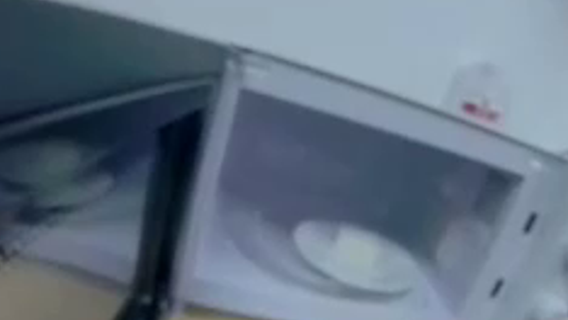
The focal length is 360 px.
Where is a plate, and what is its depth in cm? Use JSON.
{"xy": [358, 255], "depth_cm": 41.5}
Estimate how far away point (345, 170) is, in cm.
56.1
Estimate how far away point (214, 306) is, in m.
0.319
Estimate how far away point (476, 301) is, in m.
0.357
